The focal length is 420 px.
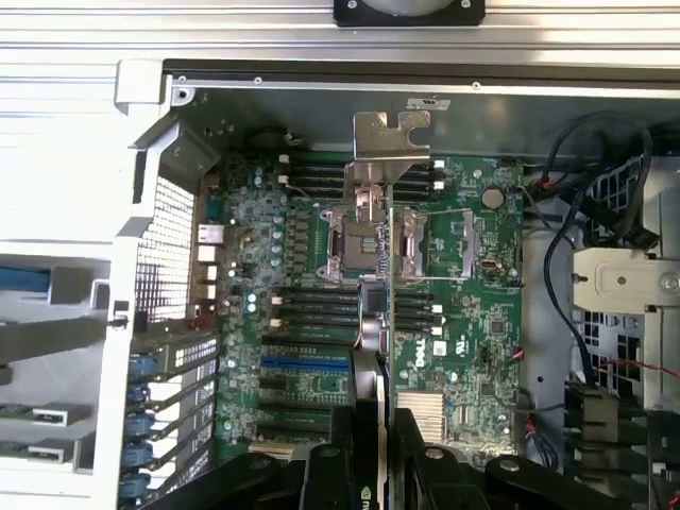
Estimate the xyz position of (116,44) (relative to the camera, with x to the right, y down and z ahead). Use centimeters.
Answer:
(-24.9, -24.1, 46.2)

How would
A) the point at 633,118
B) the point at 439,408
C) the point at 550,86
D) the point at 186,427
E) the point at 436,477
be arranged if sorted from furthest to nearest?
the point at 439,408 → the point at 186,427 → the point at 633,118 → the point at 550,86 → the point at 436,477

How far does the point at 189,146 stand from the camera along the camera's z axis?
0.311m

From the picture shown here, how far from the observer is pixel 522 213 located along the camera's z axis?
39.3 cm

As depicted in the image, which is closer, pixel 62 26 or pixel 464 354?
pixel 464 354

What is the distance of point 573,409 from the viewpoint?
317mm

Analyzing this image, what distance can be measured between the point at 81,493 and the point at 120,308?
29.7 cm

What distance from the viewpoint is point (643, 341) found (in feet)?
0.987

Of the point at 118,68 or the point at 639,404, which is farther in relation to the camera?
the point at 639,404

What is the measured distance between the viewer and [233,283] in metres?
0.406

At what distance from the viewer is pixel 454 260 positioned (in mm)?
393

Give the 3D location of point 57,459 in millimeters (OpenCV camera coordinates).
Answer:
(-271, 192, 398)

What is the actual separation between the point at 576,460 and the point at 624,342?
0.098 m

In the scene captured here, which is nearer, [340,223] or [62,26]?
[340,223]

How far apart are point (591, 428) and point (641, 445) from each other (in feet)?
0.111

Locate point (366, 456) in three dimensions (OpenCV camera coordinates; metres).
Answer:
(0.008, 0.060, 0.127)

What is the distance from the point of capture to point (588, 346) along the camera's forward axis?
375 millimetres

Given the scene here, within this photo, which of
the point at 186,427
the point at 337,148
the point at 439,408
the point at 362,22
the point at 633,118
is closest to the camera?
the point at 633,118

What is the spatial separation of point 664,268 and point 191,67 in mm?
359

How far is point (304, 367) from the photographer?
0.393 metres

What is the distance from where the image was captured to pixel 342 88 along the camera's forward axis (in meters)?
0.260

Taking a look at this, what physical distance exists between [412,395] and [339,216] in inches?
7.11

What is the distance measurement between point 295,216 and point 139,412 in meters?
0.214
